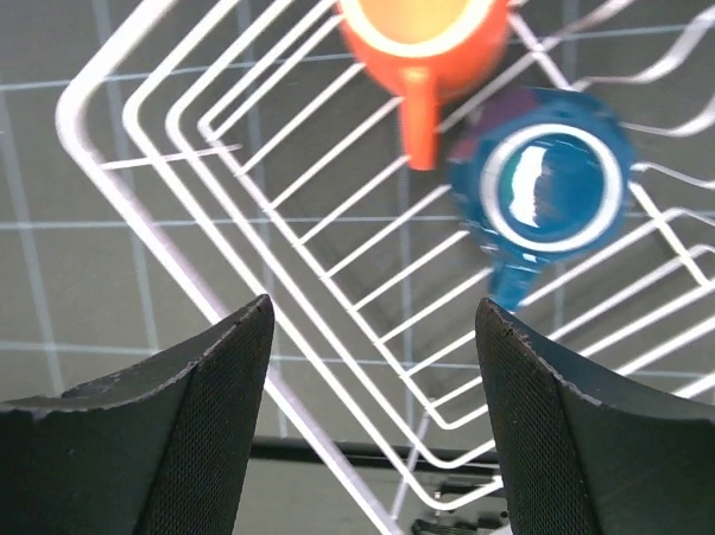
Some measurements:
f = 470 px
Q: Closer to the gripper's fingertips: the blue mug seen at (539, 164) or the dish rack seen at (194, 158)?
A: blue mug
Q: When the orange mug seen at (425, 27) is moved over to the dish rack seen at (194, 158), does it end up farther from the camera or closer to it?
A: farther
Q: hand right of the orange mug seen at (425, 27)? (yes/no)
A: No.
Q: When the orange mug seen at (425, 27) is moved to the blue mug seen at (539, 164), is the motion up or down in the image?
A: down
